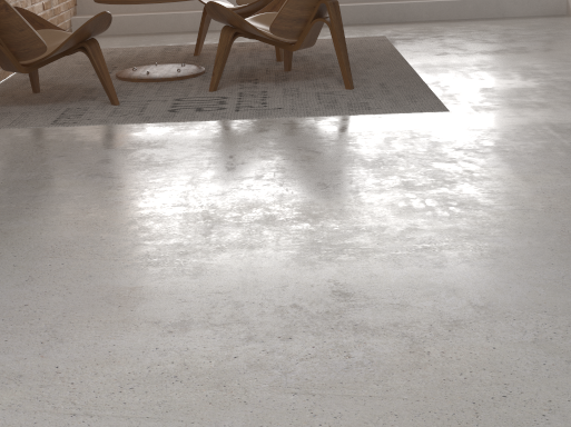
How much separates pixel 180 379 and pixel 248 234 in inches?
41.2

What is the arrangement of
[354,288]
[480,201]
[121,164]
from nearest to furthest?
[354,288]
[480,201]
[121,164]

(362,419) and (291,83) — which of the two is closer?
(362,419)

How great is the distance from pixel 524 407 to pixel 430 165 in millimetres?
2004

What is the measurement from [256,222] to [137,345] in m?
1.00

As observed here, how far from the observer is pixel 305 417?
216cm

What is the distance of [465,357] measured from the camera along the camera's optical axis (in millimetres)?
2411

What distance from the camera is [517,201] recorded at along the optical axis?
357 centimetres

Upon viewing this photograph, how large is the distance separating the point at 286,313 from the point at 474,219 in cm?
98

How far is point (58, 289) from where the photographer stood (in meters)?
2.89

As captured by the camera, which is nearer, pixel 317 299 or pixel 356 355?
pixel 356 355

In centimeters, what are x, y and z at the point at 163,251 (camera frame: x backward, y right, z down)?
(-318, -40, 12)

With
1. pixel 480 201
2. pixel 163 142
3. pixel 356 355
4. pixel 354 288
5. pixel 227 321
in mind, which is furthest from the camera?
pixel 163 142

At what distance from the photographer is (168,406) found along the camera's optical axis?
7.27 feet

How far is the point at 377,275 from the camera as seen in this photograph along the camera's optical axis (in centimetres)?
293

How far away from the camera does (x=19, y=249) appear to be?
324cm

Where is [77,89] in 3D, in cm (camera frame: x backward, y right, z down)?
(-612, -131, -78)

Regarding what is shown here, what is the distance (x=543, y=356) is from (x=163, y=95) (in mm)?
3804

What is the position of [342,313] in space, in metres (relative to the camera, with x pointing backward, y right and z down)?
(-2.68, 0.15, 0.26)

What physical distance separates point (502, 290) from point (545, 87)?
3070mm

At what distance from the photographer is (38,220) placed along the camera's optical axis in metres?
3.54

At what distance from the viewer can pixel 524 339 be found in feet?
8.19

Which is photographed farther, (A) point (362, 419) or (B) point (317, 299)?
(B) point (317, 299)
